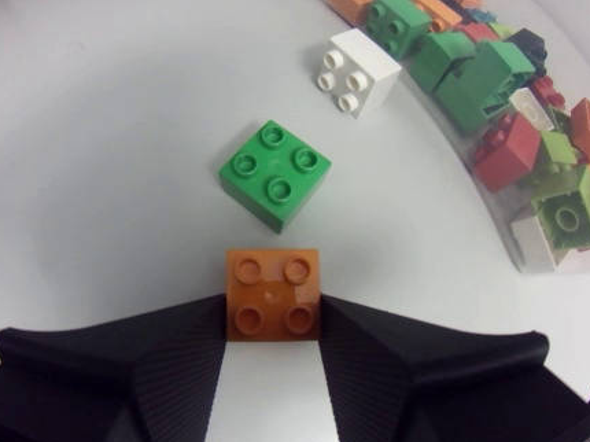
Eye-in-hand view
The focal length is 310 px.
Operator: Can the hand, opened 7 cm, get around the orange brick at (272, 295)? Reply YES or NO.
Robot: YES
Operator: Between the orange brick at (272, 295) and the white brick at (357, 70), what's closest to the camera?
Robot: Looks like the orange brick.
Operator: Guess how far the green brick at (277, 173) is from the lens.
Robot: About 11.6 cm from the camera.
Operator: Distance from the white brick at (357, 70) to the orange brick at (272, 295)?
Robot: Around 10.1 cm, point to point.
